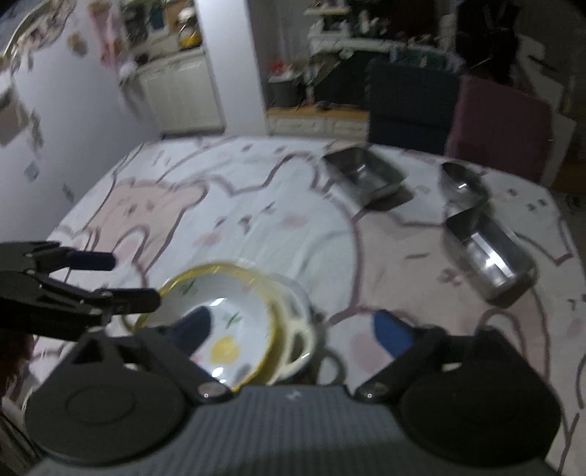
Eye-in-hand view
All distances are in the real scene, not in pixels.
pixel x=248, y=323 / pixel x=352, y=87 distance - 79.7 inches
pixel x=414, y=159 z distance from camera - 20.5 inches
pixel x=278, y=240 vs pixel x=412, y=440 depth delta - 14.7 inches
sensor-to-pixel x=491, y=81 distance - 47.0 inches
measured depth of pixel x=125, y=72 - 32.3 inches
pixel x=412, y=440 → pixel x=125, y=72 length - 52.6 inches
